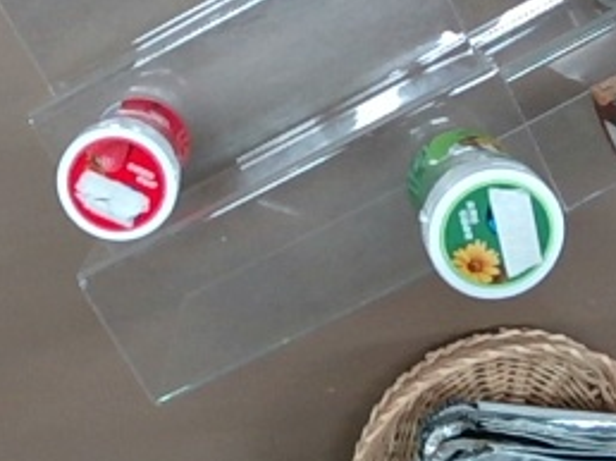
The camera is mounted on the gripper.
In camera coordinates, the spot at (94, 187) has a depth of 0.405 m.
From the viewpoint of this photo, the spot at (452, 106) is 0.461 m away.
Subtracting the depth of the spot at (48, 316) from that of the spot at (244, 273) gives -0.107 m.
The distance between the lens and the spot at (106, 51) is 0.552 m.
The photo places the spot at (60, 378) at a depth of 0.624 m.
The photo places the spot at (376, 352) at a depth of 0.622 m.
